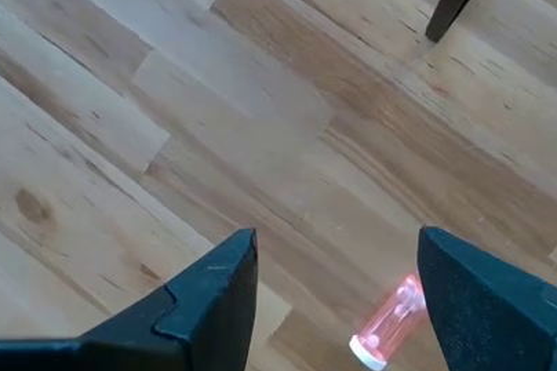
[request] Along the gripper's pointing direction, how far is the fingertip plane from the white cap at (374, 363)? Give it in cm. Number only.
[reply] 13.3
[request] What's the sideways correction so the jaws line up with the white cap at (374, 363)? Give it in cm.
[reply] right: 3.6
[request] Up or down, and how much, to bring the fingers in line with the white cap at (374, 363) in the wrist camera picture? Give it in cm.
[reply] down: 16.7
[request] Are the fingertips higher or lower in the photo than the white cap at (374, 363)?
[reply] higher
